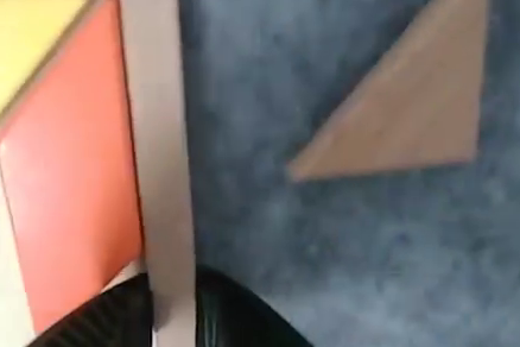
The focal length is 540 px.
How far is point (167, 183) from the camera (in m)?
0.100
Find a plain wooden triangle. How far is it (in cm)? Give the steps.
Position in the image: (410, 103)
Opposite edges: (381, 58), (478, 141)
Span in pixels = √((478 - 381)² + (141 - 58)²) = 128 px
True span ≈ 2.2 cm
Depth = focal length · true span / span in pixels = 540 · 2.2 / 128 = 9.3 cm
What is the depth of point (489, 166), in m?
0.105
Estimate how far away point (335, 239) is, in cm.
11.3
